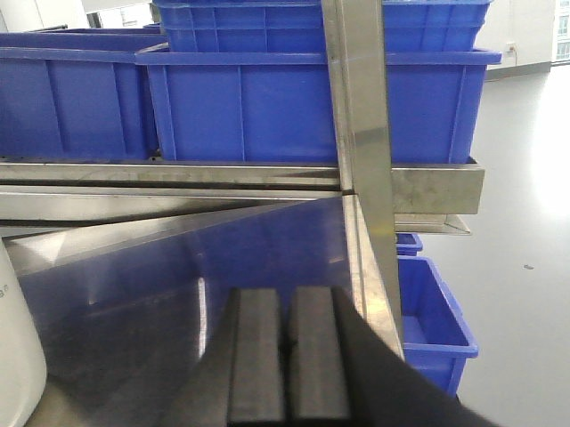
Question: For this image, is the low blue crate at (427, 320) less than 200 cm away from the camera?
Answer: Yes.

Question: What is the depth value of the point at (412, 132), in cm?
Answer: 61.0 cm.

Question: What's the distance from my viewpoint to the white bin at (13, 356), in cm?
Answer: 27.2 cm.

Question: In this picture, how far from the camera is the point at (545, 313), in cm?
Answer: 139.1 cm.

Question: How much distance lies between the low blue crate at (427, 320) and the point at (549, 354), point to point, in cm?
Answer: 41.4 cm.

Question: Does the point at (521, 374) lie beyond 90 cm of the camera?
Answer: Yes.

